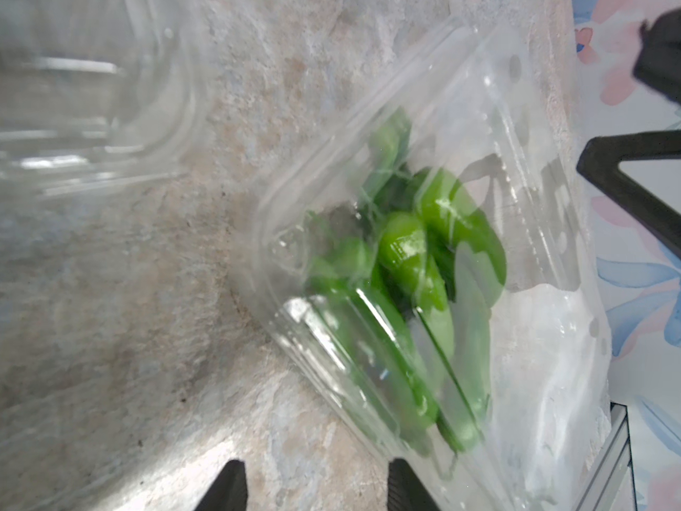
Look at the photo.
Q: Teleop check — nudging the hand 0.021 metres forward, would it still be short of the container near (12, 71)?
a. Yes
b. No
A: a
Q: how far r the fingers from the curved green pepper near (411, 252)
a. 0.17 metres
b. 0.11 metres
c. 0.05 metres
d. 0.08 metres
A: d
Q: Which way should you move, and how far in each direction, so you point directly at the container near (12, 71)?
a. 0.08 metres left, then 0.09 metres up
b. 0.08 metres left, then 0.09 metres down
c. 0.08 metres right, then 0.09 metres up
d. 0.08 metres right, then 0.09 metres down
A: a
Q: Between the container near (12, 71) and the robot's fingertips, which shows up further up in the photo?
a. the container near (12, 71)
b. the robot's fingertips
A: a
